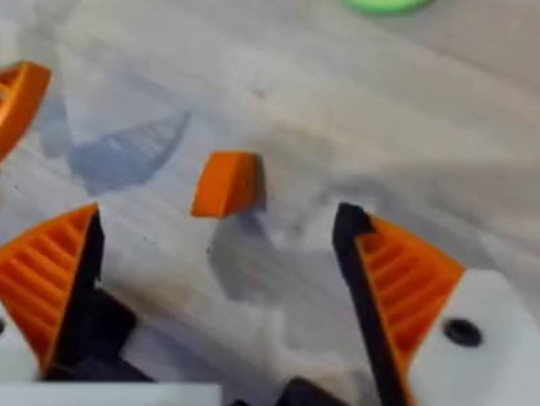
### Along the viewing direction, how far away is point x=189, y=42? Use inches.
14.3 inches

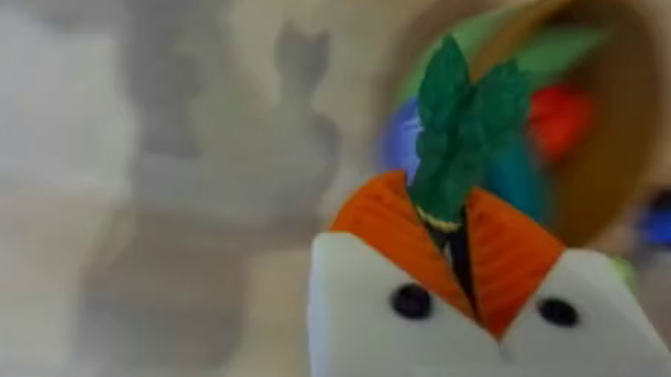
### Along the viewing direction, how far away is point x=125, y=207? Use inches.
11.3 inches

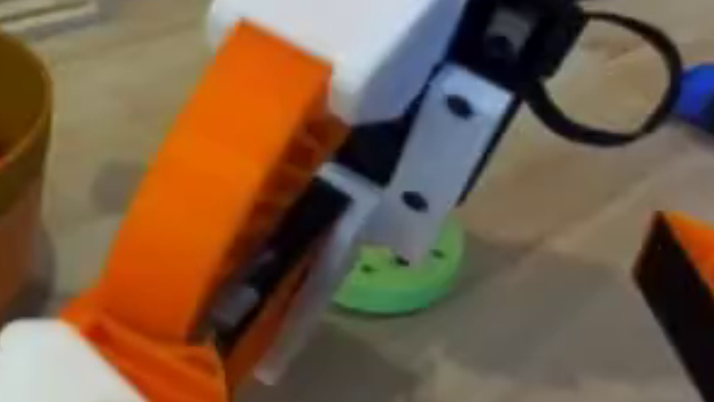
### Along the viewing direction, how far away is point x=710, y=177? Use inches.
22.0 inches

